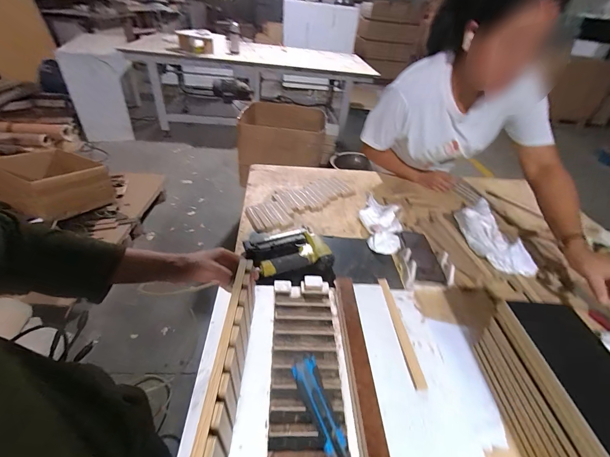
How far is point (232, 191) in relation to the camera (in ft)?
7.67

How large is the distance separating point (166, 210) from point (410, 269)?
1.87m

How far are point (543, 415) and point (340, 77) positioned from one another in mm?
2741

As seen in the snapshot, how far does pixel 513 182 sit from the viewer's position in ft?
3.83

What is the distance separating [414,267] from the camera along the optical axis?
0.66 m

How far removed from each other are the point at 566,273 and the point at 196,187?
7.453 ft

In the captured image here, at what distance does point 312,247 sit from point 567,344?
0.53 metres

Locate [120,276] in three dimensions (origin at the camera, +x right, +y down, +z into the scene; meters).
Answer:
(-0.261, 0.068, 0.401)

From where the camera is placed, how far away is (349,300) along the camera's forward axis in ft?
1.89

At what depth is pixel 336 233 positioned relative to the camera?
0.80 meters

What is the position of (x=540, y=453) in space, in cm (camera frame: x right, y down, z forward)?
(34.5, 32.9, 41.6)

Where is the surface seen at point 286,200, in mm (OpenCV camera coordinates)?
(-57, -88, 889)

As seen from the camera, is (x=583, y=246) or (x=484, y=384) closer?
(x=484, y=384)

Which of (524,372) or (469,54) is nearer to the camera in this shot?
(524,372)

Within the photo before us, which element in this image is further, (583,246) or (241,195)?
(241,195)

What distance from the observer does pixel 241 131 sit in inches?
60.37

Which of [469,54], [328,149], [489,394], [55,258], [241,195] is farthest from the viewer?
[241,195]

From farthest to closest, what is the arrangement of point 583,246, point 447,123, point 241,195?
1. point 241,195
2. point 447,123
3. point 583,246

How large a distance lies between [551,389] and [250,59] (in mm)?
2825

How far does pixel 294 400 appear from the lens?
0.43 meters

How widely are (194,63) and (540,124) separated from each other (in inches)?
100.70

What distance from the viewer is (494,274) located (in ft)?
2.35

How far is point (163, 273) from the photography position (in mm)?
418
